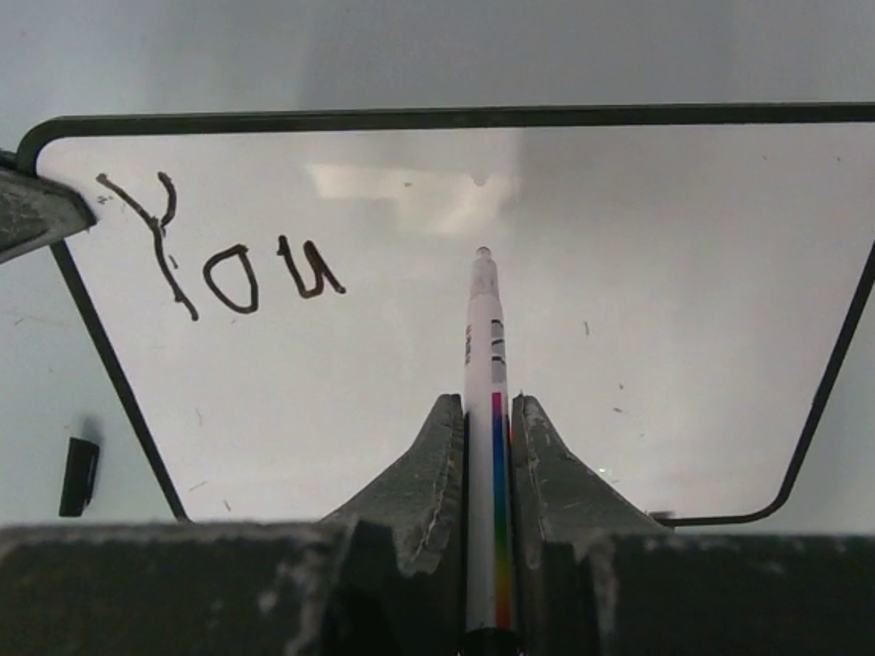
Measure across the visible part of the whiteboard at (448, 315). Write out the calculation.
Physical size ≈ 29.0 cm
Edges: (87, 318), (858, 312)
Apparent size = √((858 − 87)² + (318 − 312)²) = 771 px
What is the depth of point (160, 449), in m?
0.284
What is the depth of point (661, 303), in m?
0.245
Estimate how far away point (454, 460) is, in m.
0.104
